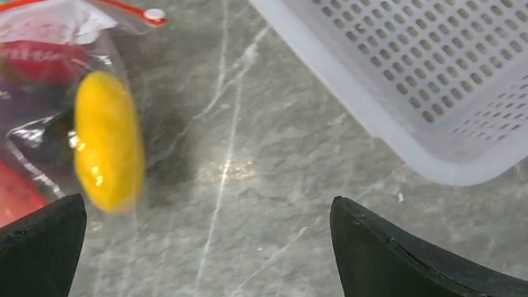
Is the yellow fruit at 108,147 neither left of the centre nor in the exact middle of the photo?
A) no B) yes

A)

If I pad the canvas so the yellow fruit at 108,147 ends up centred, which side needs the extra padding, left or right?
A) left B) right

A)

